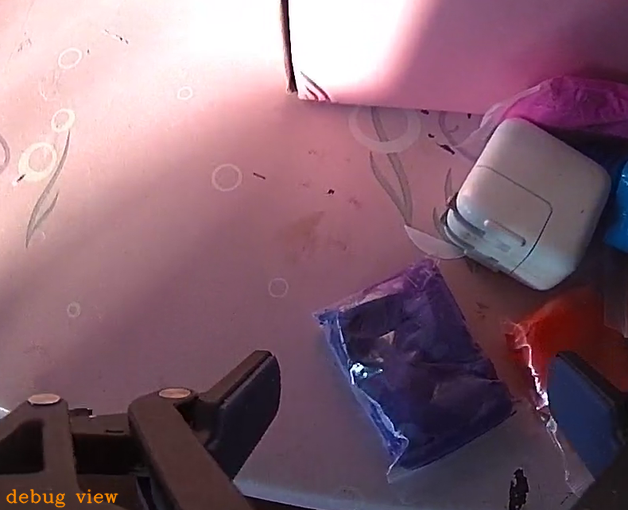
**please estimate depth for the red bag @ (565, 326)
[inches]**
7.0 inches.

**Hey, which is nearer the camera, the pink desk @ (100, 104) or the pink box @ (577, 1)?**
The pink box.

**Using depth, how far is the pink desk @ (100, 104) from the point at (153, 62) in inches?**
1.1 inches.

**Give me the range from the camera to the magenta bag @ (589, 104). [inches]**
6.9 inches.

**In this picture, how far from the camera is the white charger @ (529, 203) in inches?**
6.9 inches.

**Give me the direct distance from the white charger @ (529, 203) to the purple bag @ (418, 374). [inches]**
2.5 inches.

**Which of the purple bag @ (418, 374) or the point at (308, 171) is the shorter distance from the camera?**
The purple bag @ (418, 374).

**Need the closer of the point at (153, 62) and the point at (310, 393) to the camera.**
The point at (310, 393).

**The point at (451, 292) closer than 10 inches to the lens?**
Yep.

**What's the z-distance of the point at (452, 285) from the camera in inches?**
7.7 inches.

